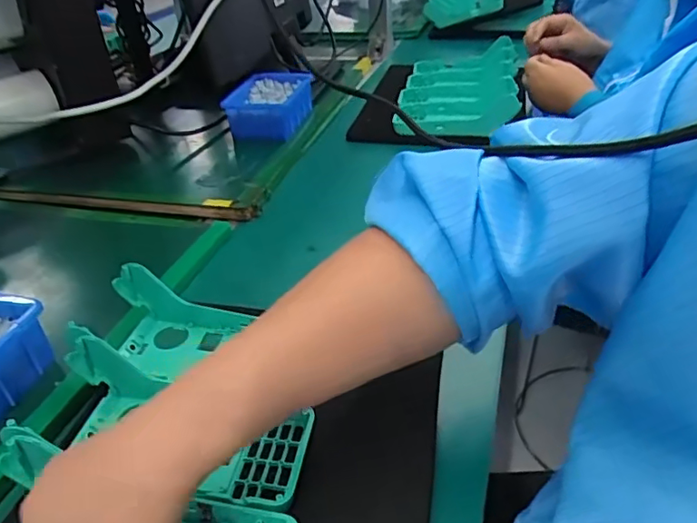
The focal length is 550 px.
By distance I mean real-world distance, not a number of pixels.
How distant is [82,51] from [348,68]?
460mm

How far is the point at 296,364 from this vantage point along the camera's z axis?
0.857 ft

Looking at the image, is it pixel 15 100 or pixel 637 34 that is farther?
pixel 637 34

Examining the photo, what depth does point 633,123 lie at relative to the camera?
23.6cm

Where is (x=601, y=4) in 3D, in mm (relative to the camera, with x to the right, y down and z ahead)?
(706, -717, 1534)

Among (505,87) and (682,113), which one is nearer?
(682,113)

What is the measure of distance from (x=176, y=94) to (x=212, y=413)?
0.745m

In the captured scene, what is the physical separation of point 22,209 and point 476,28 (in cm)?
98.3

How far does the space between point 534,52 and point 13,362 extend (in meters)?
0.829

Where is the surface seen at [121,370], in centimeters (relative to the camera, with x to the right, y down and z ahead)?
(-15.9, 7.7, 38.5)

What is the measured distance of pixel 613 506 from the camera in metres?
0.223

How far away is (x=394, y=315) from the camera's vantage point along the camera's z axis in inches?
10.93

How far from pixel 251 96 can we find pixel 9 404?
569 millimetres

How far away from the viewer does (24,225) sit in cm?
61.7

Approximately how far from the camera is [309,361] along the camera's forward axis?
264mm

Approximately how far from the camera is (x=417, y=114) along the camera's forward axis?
2.633ft

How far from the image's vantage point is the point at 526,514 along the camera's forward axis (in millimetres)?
381

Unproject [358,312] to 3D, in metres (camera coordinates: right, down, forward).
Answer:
(0.005, 0.025, 0.271)

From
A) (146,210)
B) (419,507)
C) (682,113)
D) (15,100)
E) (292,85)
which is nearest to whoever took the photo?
(682,113)

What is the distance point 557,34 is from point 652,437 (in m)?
0.798

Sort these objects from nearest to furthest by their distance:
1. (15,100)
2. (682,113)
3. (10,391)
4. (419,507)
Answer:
(682,113) < (419,507) < (10,391) < (15,100)

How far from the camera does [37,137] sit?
2.460ft

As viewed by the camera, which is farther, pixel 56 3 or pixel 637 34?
pixel 637 34
